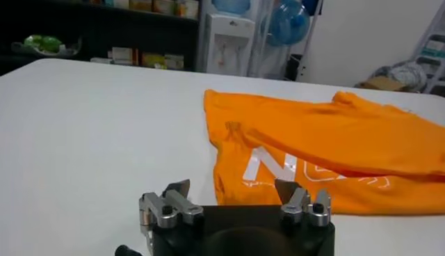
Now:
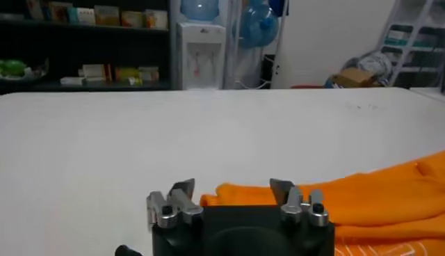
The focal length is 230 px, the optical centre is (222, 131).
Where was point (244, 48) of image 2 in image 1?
[271, 45]
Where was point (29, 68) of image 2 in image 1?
[63, 45]
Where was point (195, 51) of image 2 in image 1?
[222, 43]
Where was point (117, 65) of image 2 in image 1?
[144, 51]
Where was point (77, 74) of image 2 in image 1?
[106, 56]
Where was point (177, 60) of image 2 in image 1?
[203, 51]
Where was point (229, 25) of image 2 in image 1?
[258, 20]
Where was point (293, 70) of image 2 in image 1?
[319, 73]
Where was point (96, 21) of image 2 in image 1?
[130, 5]
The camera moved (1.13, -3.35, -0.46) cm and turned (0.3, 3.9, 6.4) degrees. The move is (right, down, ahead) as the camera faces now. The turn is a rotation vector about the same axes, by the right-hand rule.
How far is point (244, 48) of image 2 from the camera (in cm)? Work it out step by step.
In image 1: (271, 45)
Lens distortion: small
With the camera's turn undone = (271, 45) rotated by (-0.3, -3.9, -6.4) degrees = (245, 43)
Shift in y = 43 − 48 = -5 px, too small to triangulate
Depth by eye ≈ 191.5 cm
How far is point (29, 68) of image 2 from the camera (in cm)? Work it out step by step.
In image 1: (63, 45)
Lens distortion: small
With the camera's turn undone = (63, 45) rotated by (-0.3, -3.9, -6.4) degrees = (30, 62)
Shift in y = 62 − 68 = -6 px, too small to triangulate
Depth by eye ≈ 137.5 cm
